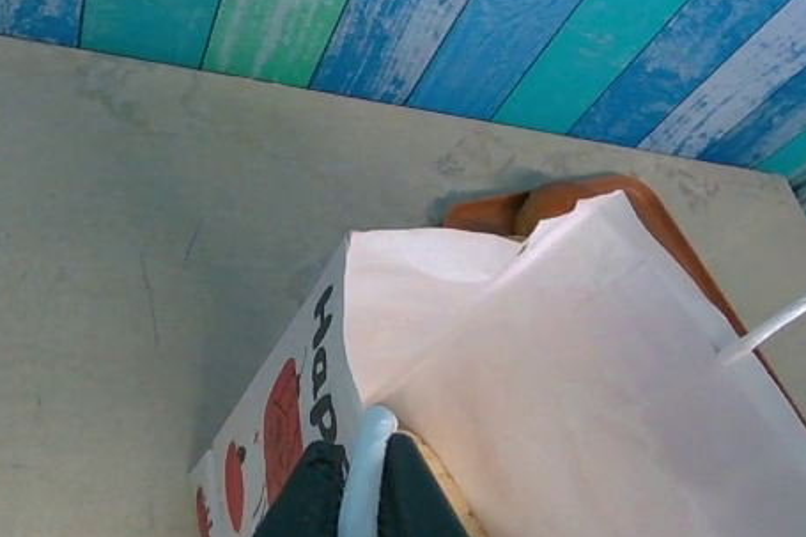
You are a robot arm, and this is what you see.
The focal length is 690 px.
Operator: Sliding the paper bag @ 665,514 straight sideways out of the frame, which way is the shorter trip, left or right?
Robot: right
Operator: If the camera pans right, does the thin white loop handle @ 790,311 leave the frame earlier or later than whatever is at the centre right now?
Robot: later
